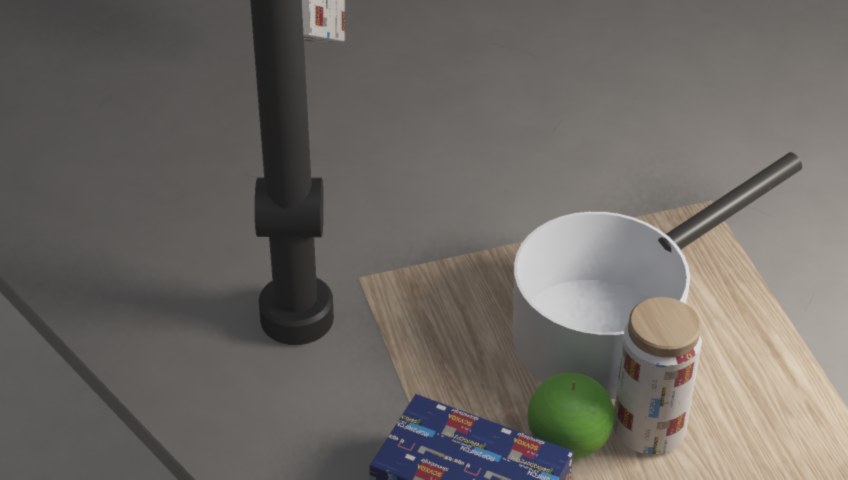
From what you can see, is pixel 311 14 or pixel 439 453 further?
pixel 311 14

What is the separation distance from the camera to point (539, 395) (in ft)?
5.099

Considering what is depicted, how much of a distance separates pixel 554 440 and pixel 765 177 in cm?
36.9

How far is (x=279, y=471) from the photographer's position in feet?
5.147

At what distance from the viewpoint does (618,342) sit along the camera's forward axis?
157.6cm

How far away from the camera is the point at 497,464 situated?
1.498m

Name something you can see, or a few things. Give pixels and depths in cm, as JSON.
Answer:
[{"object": "jar", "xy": [657, 375], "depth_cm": 150.3}]

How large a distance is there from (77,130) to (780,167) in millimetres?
793

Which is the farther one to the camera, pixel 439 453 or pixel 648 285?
pixel 648 285

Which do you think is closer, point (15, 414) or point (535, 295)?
point (535, 295)

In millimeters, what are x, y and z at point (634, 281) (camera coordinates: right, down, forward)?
(217, 43, 1731)

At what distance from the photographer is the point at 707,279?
1.755m

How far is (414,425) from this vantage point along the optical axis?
5.019ft

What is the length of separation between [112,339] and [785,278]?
698 millimetres

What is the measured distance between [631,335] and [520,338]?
0.174m

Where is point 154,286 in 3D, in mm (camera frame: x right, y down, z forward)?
(-280, 48, 1745)

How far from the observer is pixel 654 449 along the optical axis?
5.160ft

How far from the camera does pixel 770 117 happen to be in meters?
1.951
